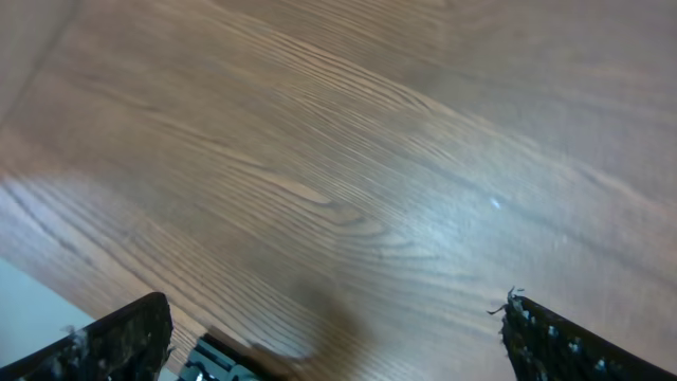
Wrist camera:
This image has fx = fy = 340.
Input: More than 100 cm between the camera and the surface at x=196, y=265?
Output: Nope
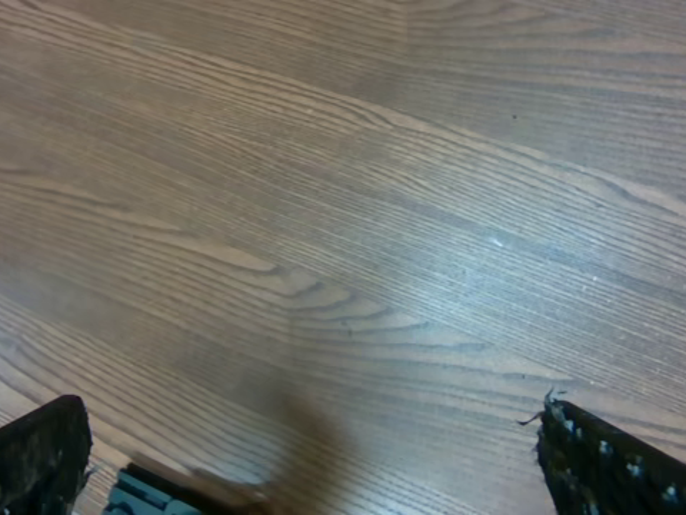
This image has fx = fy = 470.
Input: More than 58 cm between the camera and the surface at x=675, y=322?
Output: Nope
